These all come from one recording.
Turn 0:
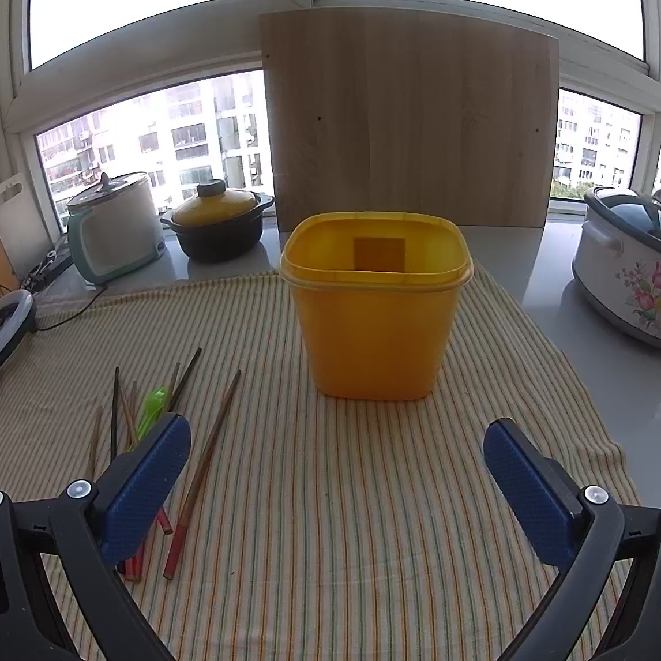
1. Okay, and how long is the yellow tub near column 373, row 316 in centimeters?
17.4
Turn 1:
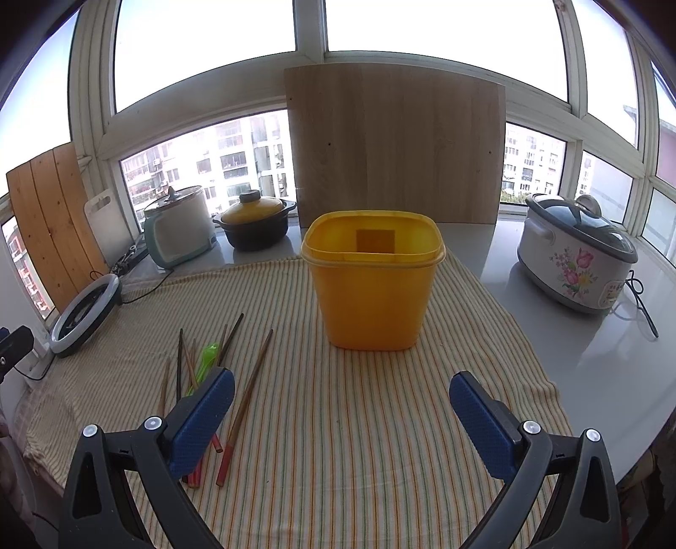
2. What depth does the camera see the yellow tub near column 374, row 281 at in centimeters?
24.0
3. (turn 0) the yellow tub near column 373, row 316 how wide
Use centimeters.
12.0
